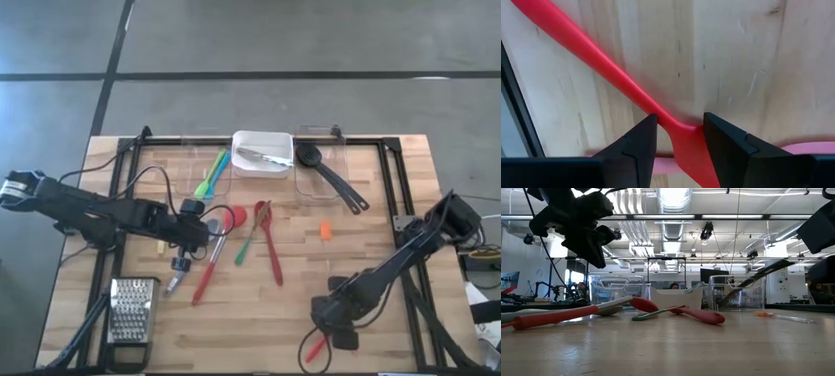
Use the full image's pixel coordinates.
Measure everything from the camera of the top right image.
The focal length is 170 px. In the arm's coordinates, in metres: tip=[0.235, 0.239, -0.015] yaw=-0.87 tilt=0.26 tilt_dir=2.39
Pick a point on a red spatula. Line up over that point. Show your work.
Red spatula: pixel (595, 61)
Where the gripper would land: (683, 121)
Error right in the picture ≈ -0.048 m
Error up in the picture ≈ 0.039 m
Picture right, in the arm's axes = (cos(yaw), sin(yaw)) = (cos(-0.87), sin(-0.87)) = (0.645, -0.764)
Picture up, in the arm's axes = (-sin(yaw), cos(yaw)) = (0.764, 0.645)
Move = error right × picture right + error up × picture up = -0.048 × (0.645, -0.764) + 0.039 × (0.764, 0.645) = (-0.001, 0.062) m
New position = tip + move = (0.235, 0.239) + (-0.001, 0.062) = (0.234, 0.301) m
Distance to move = √((-0.001)² + 0.062²) = 0.062 m
Lined up to begin with (within 0.02 m)? 0.062 ≥ 0.02, so no
